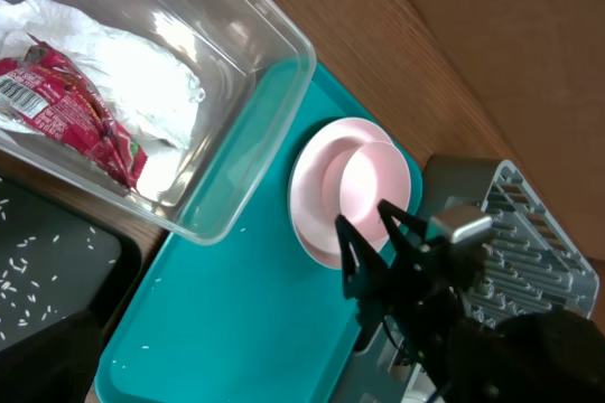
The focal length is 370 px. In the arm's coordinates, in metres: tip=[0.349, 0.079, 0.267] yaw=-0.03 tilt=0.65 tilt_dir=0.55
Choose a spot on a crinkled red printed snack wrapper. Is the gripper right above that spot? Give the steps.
Crinkled red printed snack wrapper: at (52, 95)
Spot straight below the gripper: (111, 207)
Offset right in the picture ≈ -0.043 m
Offset up in the picture ≈ 0.087 m
Picture right, in the arm's axes = (cos(yaw), sin(yaw)) = (cos(-0.03), sin(-0.03)) = (1.000, -0.030)
Picture up, in the arm's axes = (-sin(yaw), cos(yaw)) = (0.030, 1.000)
Move = offset right × picture right + offset up × picture up = -0.043 × (1.000, -0.030) + 0.087 × (0.030, 1.000) = (-0.040, 0.088) m
Goal = tip + move = (0.349, 0.079) + (-0.040, 0.088) = (0.309, 0.167) m
Length of the move = √((-0.040)² + 0.088²) = 0.097 m
Lined up (within 0.02 m)? 0.097 ≥ 0.02, so no
